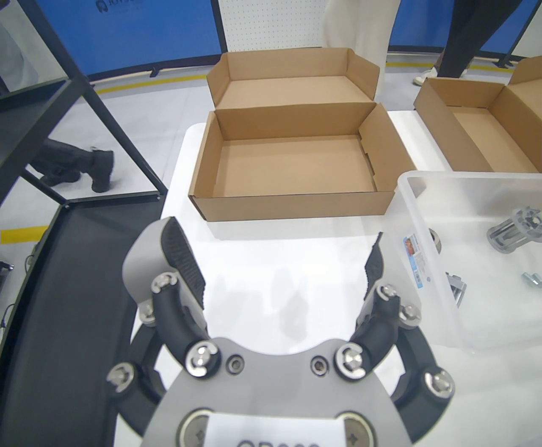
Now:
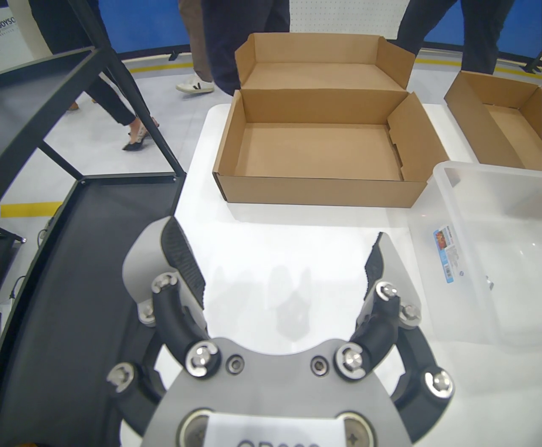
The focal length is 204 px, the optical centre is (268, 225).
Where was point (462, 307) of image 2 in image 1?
[433, 312]
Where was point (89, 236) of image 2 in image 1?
[75, 261]
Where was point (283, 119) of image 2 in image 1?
[258, 135]
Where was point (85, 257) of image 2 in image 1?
[72, 283]
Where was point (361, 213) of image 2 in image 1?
[337, 223]
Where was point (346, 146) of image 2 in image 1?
[320, 158]
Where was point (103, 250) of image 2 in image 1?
[89, 274]
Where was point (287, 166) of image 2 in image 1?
[265, 182]
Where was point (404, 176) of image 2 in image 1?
[376, 184]
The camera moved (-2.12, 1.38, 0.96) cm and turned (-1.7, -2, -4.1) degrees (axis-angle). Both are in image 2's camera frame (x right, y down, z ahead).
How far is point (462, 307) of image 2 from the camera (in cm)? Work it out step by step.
Match in image 1: (433, 312)
Lens distortion: too large to triangulate
Depth by eye ≈ 18.3 cm
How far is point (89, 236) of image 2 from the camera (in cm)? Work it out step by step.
Match in image 1: (75, 261)
Lens distortion: too large to triangulate
Depth by eye ≈ 54.1 cm
